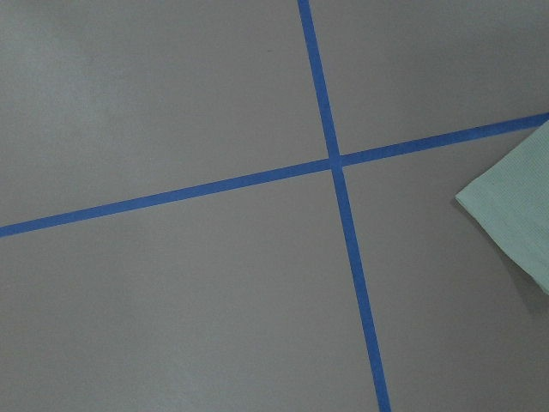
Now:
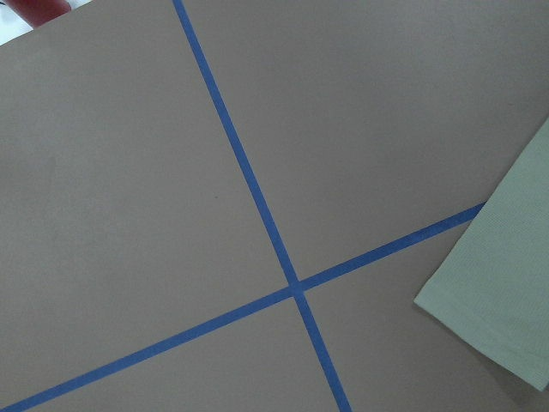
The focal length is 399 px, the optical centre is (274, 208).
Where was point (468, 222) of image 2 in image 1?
[533, 129]
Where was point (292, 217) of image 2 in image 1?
[348, 88]
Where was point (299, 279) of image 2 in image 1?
[341, 153]
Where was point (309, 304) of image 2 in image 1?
[345, 179]
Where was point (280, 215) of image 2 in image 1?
[335, 83]
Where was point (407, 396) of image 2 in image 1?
[424, 284]
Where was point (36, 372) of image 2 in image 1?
[61, 194]
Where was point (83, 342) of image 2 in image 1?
[111, 175]
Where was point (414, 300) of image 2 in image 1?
[456, 195]
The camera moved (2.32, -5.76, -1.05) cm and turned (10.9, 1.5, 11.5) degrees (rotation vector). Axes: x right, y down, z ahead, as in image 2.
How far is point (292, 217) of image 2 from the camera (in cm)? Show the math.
In image 1: (348, 88)
Lens distortion: small
Corrected for the turn = (348, 88) rotated by (-10.9, -1.5, -11.5) degrees = (318, 156)
Disparity in y = 156 - 217 = -61 px
Pixels from centre = 156 - 208 = -52 px
Depth = (focal length × move down - pixels from centre × move ahead) / disparity = (399 × (-5.76) - (-52) × (-1.05)) / (-61) = (-2298.24 - 54.6) / (-61) = -2352.84 / (-61) = 38.6 cm
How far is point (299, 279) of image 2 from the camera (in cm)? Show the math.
In image 1: (341, 153)
Lens distortion: small
Corrected for the turn = (341, 153) rotated by (-10.9, -1.5, -11.5) degrees = (325, 218)
Disparity in y = 218 - 279 = -61 px
Pixels from centre = 218 - 208 = 10 px
Depth = (focal length × move down - pixels from centre × move ahead) / disparity = (399 × (-5.76) - 10 × (-1.05)) / (-61) = (-2298.24 - (-10.5)) / (-61) = -2287.74 / (-61) = 37.5 cm
